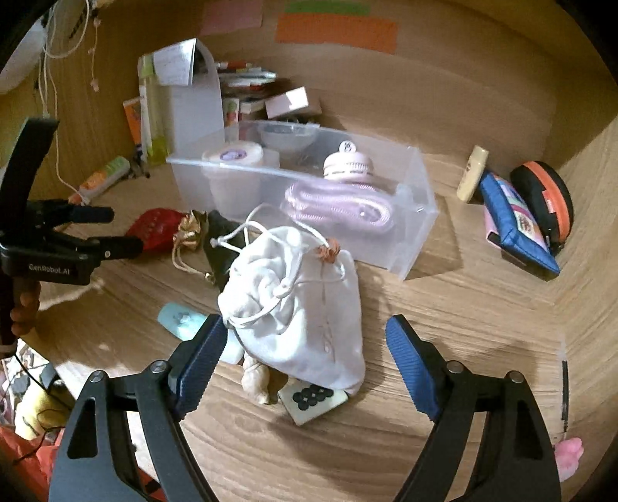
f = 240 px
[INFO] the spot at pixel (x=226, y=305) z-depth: 11 centimeters
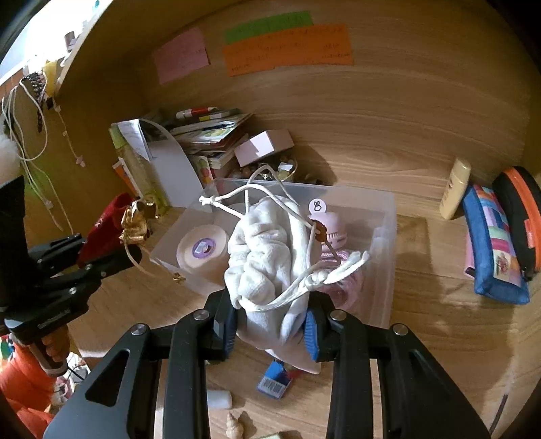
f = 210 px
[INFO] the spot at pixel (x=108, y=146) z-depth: 34 centimeters
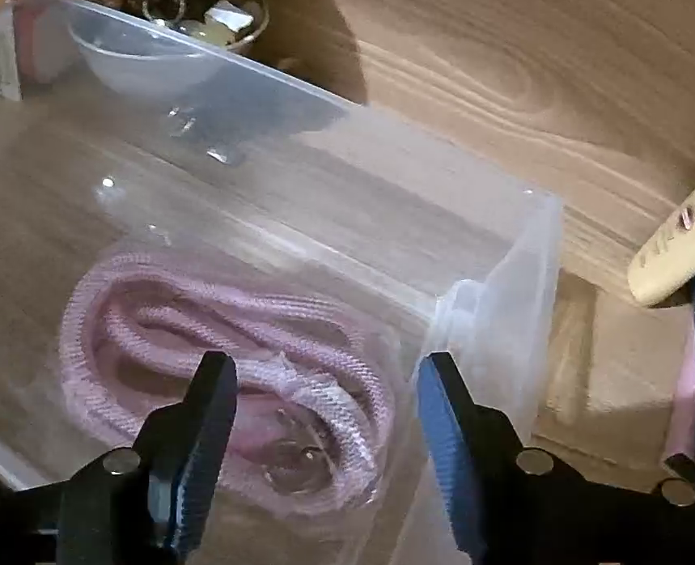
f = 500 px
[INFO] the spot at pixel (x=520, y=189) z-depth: 17 centimeters
